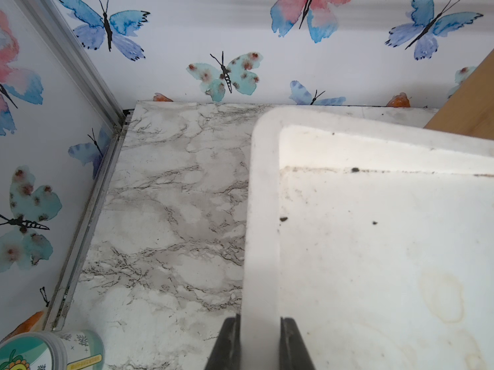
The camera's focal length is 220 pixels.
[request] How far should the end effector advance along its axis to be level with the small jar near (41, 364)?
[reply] About 0.072 meters.
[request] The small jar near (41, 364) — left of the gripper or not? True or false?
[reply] True.
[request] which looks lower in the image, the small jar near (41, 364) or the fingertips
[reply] The small jar near (41, 364).
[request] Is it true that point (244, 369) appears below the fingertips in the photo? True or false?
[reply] True.
